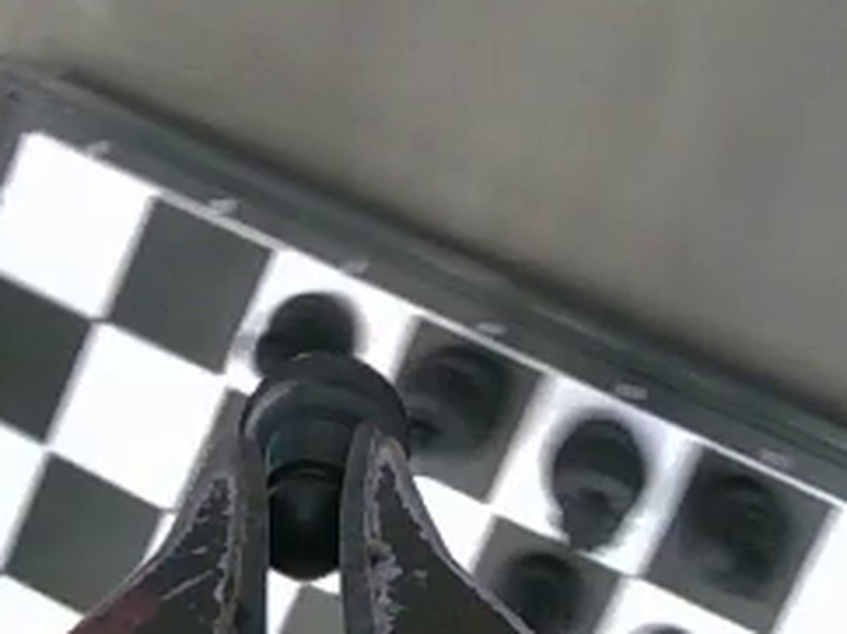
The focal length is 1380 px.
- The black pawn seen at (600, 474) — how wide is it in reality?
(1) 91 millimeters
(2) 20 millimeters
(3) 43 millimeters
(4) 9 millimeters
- 2
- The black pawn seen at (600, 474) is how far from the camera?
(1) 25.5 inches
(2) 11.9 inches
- 2
